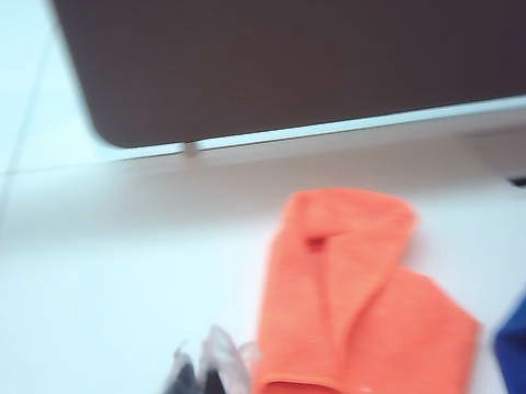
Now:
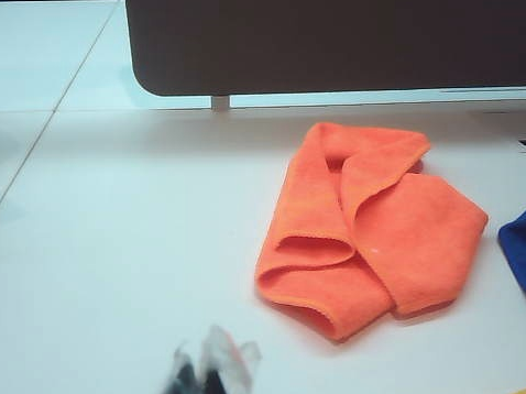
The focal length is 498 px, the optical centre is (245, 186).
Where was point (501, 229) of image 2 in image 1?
[496, 335]
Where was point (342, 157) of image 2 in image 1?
[325, 236]
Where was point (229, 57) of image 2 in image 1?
[196, 106]
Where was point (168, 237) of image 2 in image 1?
[148, 371]
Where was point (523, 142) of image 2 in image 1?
[514, 181]
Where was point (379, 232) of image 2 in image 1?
[368, 357]
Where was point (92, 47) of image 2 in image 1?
[45, 58]
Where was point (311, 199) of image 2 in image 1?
[296, 312]
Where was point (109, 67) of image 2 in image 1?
[66, 91]
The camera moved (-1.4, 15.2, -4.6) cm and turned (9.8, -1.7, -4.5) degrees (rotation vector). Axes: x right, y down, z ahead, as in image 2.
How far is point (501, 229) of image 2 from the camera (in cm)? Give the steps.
In image 1: (496, 335)
Lens distortion: small
Without the rotation = (496, 335) rotated by (-9.8, 1.7, 4.5) degrees = (517, 459)
Parallax in y = 459 - 229 = 230 px
Pixels from centre = 459 - 186 = 273 px
Depth = (focal length · move down - pixels from centre · move ahead) / parallax = (498 · 15.2 - 273 · (-4.6)) / 230 = (7569.6 - (-1255.8)) / 230 = 8825.4 / 230 = 38.4 cm
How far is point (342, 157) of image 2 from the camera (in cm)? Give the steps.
In image 1: (325, 236)
Lens distortion: small
Without the rotation = (325, 236) rotated by (-9.8, 1.7, 4.5) degrees = (335, 332)
Parallax in y = 332 - 157 = 175 px
Pixels from centre = 332 - 186 = 146 px
Depth = (focal length · move down - pixels from centre · move ahead) / parallax = (498 · 15.2 - 146 · (-4.6)) / 175 = (7569.6 - (-671.6)) / 175 = 8241.2 / 175 = 47.1 cm
